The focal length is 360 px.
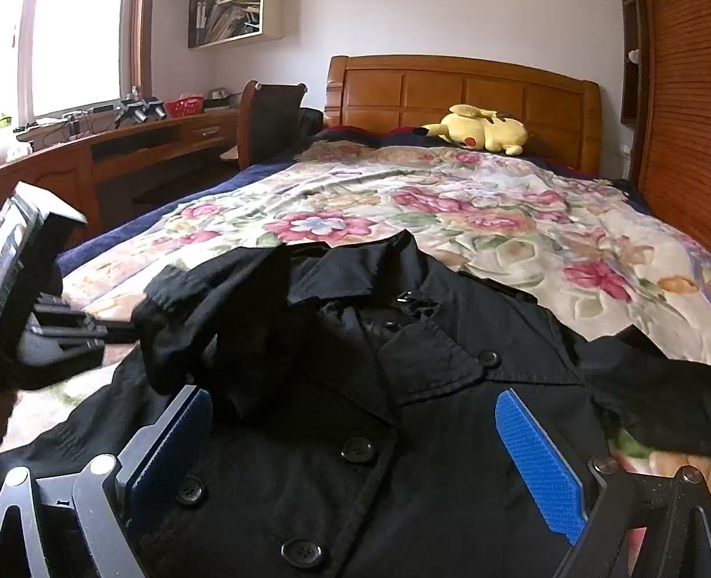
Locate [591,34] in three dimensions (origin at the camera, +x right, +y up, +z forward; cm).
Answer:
(120.8, 130.1, 115.3)

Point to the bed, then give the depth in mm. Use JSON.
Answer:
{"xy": [530, 231], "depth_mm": 679}

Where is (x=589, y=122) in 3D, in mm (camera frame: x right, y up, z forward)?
(1142, 815, 1319)

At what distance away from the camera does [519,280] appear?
49.0cm

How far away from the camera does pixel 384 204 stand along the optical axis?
82.3 centimetres

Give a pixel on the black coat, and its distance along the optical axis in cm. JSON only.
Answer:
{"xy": [415, 444], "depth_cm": 24.8}

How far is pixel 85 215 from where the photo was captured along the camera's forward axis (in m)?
0.99

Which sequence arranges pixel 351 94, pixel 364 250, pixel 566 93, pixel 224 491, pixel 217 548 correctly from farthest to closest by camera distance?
pixel 351 94, pixel 566 93, pixel 364 250, pixel 224 491, pixel 217 548

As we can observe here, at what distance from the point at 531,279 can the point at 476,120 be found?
3.809 feet

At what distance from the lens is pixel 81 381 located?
0.29 metres

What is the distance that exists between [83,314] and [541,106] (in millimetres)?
1844

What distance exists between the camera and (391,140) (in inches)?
58.28

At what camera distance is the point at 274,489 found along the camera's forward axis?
0.21 metres

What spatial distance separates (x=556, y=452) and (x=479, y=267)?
0.47 metres

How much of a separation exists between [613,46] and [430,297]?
1906 mm

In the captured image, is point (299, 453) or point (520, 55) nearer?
point (299, 453)

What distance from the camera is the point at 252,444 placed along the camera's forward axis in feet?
0.79

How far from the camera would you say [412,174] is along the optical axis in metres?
1.15

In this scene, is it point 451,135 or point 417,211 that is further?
point 451,135
